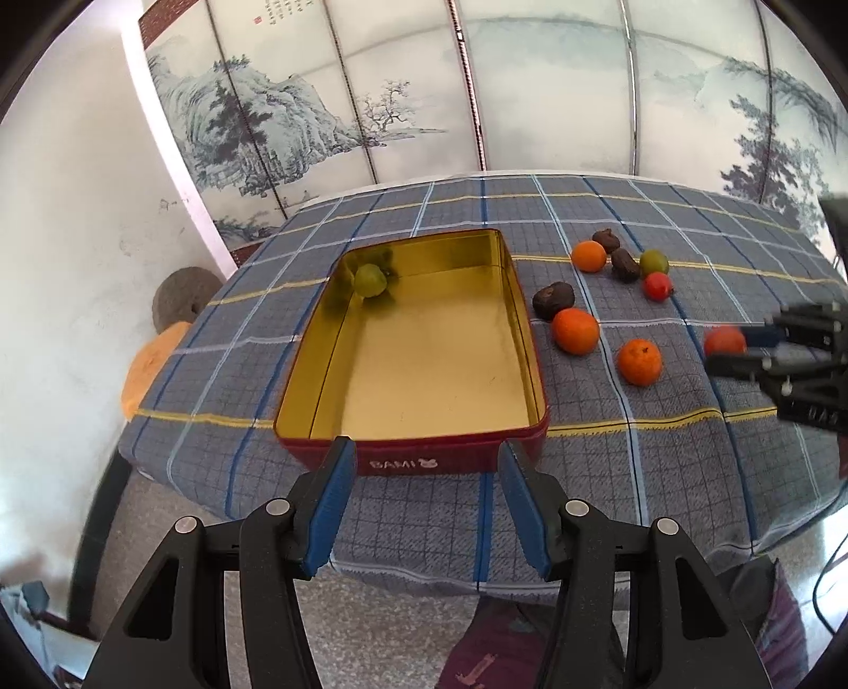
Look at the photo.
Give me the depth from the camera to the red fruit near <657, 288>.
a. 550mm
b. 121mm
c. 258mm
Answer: c.
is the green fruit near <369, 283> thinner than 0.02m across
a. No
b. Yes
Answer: a.
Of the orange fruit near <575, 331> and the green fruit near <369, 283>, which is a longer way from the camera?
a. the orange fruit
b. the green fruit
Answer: b.
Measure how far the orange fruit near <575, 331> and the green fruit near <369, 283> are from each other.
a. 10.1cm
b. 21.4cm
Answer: b.
